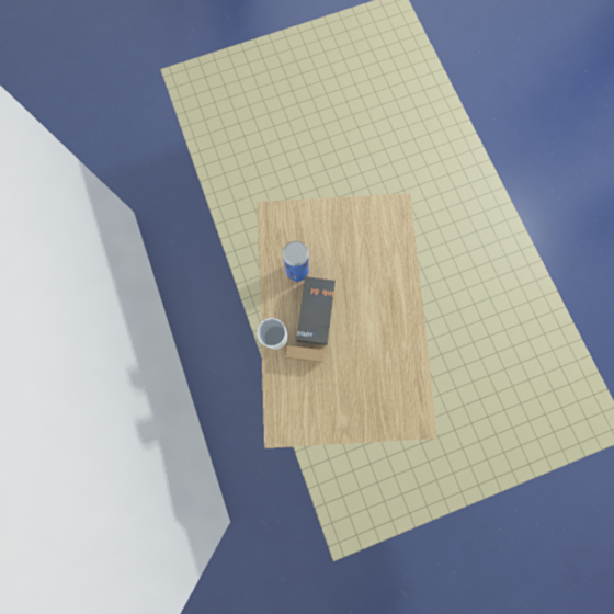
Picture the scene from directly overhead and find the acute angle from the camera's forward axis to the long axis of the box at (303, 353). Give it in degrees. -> 82
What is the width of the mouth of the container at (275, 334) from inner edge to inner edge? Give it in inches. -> 2.2
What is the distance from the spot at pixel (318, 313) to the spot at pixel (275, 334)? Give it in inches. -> 4.5
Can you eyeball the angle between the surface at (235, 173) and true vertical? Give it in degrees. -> 90
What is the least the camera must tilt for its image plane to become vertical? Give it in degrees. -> 79
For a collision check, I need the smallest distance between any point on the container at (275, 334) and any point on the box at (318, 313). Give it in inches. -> 0.8
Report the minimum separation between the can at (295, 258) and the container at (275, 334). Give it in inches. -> 4.3
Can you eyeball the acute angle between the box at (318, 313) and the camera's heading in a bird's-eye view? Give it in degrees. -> 9
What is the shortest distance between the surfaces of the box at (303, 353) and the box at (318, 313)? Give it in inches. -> 0.5
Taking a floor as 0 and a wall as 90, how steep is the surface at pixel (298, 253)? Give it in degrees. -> 1
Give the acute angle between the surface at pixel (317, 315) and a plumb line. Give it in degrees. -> 90
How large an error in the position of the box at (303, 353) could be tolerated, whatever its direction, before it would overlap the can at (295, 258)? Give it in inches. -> 6.0
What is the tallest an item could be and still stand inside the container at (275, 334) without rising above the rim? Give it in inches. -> 3.8
